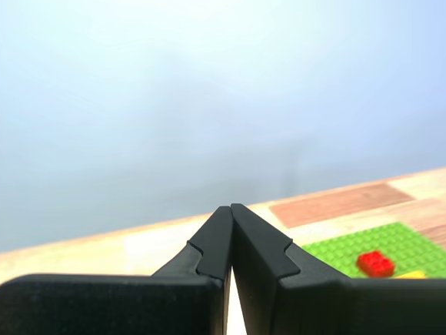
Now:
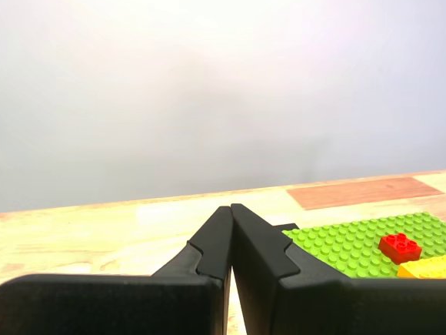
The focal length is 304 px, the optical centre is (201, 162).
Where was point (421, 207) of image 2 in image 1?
[394, 216]
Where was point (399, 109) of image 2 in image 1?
[373, 107]
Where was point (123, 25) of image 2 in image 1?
[97, 43]
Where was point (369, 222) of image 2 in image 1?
[347, 237]
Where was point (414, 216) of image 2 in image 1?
[388, 227]
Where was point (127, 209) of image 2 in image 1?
[114, 241]
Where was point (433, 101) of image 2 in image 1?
[404, 97]
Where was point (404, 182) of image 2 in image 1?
[379, 189]
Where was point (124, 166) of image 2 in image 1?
[109, 183]
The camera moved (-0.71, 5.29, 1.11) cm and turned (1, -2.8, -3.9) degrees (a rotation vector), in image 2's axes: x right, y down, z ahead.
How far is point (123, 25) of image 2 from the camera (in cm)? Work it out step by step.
Match in image 1: (97, 43)
Lens distortion: small
Without the rotation = (97, 43) rotated by (-1, 2.8, 3.9) degrees = (122, 45)
Shift in y = 45 - 25 = 20 px
Pixels from centre = 45 - 162 = -117 px
Depth = (focal length × move down - pixels from centre × move ahead) / shift = (304 × 5.29 - (-117) × 1.11) / 20 = (1608.16 - (-129.87)) / 20 = 1738.03 / 20 = 86.9 cm
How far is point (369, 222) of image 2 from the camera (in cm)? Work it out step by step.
Match in image 1: (347, 237)
Lens distortion: small
Without the rotation = (347, 237) rotated by (-1, 2.8, 3.9) degrees = (361, 255)
Shift in y = 255 - 222 = 33 px
Pixels from centre = 255 - 162 = 93 px
Depth = (focal length × move down - pixels from centre × move ahead) / shift = (304 × 5.29 - 93 × 1.11) / 33 = (1608.16 - 103.23) / 33 = 1504.93 / 33 = 45.6 cm
